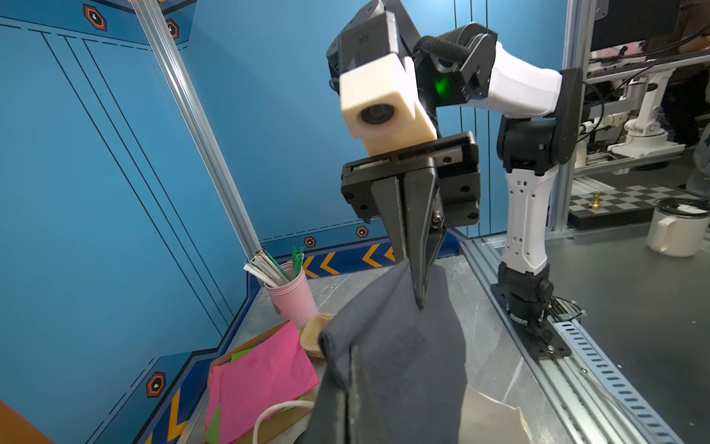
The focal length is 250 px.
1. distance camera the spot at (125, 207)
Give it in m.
0.530 m.
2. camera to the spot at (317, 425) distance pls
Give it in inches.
2.4 in.
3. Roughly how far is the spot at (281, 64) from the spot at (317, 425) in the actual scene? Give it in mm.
778 mm.
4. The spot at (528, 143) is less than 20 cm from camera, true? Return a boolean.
False
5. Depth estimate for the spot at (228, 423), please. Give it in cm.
48.1 cm.
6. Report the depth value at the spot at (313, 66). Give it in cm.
67.7 cm.
